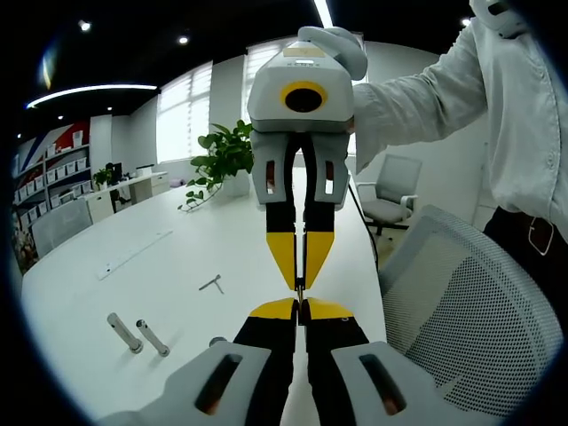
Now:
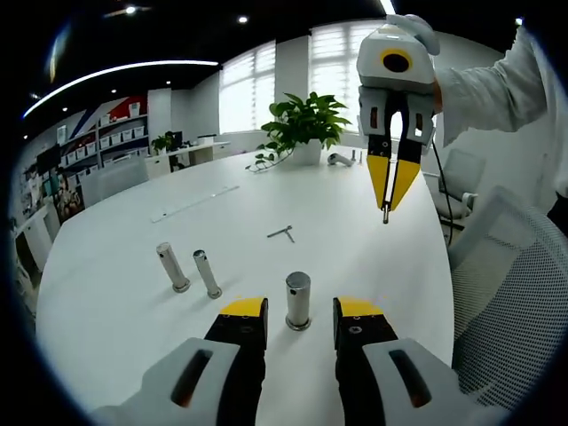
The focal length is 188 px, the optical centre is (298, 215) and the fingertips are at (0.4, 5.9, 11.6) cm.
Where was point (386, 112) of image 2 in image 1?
[286, 164]
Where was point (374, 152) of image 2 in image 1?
[275, 228]
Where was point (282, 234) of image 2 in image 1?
[212, 285]
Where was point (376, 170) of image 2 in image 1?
[280, 248]
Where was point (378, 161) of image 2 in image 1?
[280, 237]
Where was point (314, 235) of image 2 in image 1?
[243, 281]
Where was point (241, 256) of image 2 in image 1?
[179, 313]
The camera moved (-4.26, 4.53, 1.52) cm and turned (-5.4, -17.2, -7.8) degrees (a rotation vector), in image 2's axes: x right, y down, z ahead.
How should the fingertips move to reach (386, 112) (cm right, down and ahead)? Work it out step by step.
Same point in image 1: (286, 164)
Lens distortion: too large to triangulate
Estimated depth ≈ 14.9 cm
Right of the camera ≈ 8.7 cm
Down from the camera ≈ -10.2 cm
Offset = (right, down, depth) - fingertips = (8.7, -10.2, 14.9) - (0.4, 5.9, 11.6) = (8.3, -16.1, 3.3) cm
Between the fingers? no
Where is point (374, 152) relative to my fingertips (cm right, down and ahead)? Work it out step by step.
Same point in image 1: (275, 228)
Lens distortion: too large to triangulate
Estimated depth ≈ 15.0 cm
Right of the camera ≈ 6.8 cm
Down from the camera ≈ -5.7 cm
Offset = (right, down, depth) - fingertips = (6.8, -5.7, 15.0) - (0.4, 5.9, 11.6) = (6.4, -11.6, 3.4) cm
Between the fingers? no
